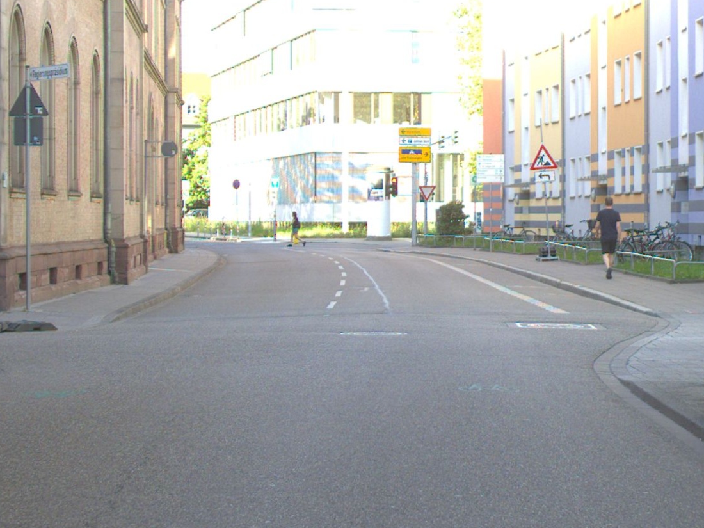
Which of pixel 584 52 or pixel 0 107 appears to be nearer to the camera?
pixel 0 107

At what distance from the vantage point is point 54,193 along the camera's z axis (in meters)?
32.1

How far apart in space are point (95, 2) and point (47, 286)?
733 cm

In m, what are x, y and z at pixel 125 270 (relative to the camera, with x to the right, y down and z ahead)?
(-4.47, 0.13, 43.58)

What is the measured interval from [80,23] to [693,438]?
2416 centimetres

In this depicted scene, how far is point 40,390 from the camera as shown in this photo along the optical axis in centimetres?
2005

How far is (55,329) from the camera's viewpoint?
28906 millimetres

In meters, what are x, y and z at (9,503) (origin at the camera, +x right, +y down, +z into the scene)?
(-1.93, 1.34, 12.49)

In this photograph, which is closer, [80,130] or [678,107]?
[80,130]

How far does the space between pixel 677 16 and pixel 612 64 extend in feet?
38.3

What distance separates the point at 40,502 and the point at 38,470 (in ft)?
5.00

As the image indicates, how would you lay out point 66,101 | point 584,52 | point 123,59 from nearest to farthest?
point 66,101 → point 123,59 → point 584,52

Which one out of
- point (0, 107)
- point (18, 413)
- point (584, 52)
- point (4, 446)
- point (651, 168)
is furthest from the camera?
point (584, 52)

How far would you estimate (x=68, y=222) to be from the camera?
1439 inches

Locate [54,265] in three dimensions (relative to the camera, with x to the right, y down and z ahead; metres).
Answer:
(-4.34, 0.02, 32.20)

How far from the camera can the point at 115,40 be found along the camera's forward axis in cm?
4269

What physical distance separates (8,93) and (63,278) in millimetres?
4621

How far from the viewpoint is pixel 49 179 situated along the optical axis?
3461 centimetres

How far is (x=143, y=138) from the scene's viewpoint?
4447 cm

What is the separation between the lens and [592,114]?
77.4 m

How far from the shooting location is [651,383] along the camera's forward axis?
19.9m

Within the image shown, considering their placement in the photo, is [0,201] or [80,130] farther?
[80,130]

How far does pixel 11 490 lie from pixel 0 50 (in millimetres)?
19536
